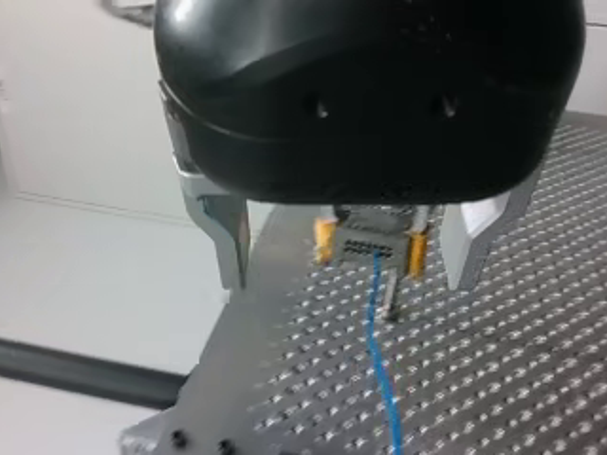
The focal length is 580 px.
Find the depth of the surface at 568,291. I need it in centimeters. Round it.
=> 51 centimeters.
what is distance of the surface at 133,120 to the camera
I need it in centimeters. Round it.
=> 156 centimeters.
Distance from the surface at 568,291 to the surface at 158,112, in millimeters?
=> 1241 millimeters.
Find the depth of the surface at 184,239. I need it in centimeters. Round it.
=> 167 centimeters.
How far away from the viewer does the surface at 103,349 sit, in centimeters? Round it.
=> 131 centimeters.
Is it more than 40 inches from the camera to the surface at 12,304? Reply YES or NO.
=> YES.
